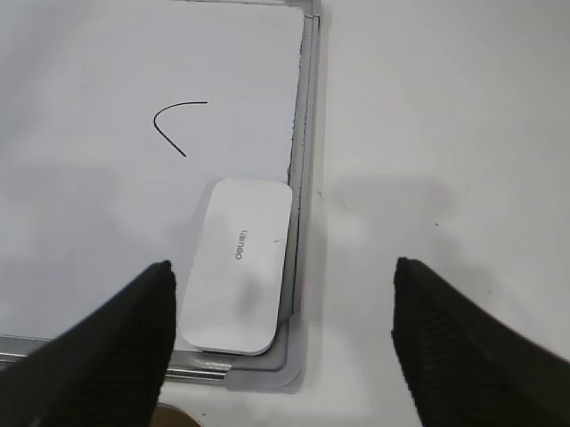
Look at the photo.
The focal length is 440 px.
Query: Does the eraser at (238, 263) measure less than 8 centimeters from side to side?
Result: yes
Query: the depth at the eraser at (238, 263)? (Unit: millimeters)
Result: I'd say 290 millimeters.
